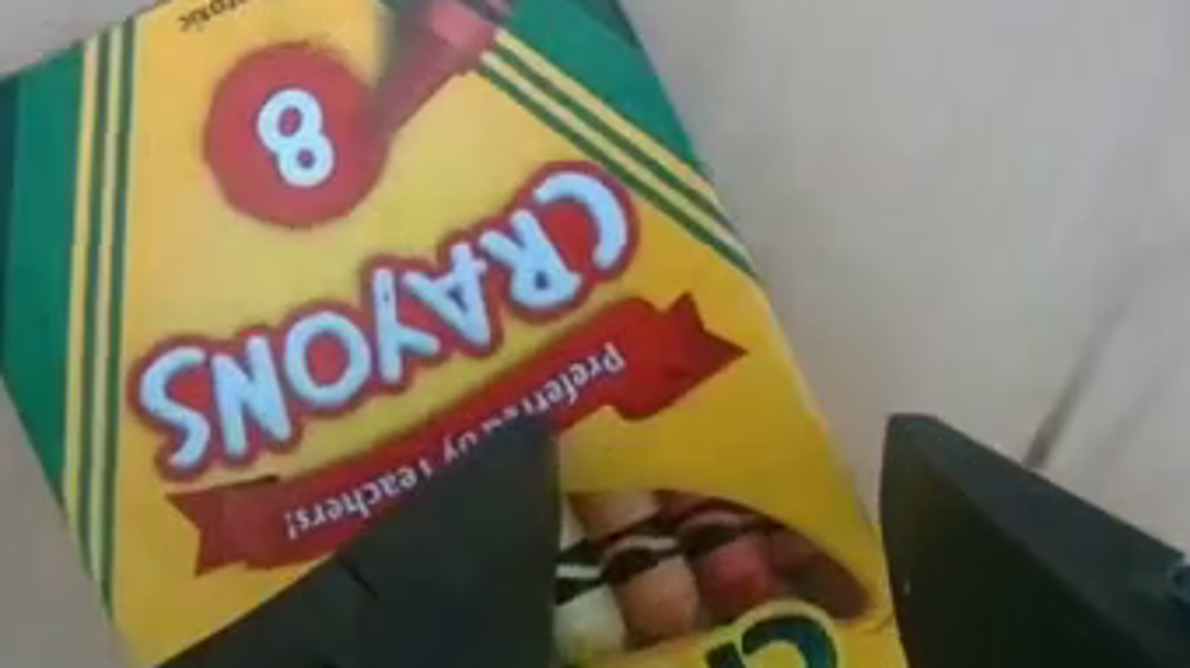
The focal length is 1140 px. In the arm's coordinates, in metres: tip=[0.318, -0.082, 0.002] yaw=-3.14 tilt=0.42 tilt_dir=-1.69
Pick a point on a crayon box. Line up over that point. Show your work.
Crayon box: pixel (400, 313)
Going straight down, the gripper lands at: (715, 466)
Offset right in the image ≈ -0.031 m
Offset up in the image ≈ 0.015 m
Image right, in the arm's axes = (cos(yaw), sin(yaw)) = (cos(-3.14), sin(-3.14)) = (-1.000, -0.002)
Image up, in the arm's axes = (-sin(yaw), cos(yaw)) = (0.002, -1.000)
Move = offset right × image right + offset up × image up = -0.031 × (-1.000, -0.002) + 0.015 × (0.002, -1.000) = (0.031, -0.015) m
New position = tip + move = (0.318, -0.082) + (0.031, -0.015) = (0.349, -0.097) m
Distance to move = √(0.031² + (-0.015)²) = 0.034 m
Lined up to begin with (within 0.02 m)? 0.034 ≥ 0.02, so no
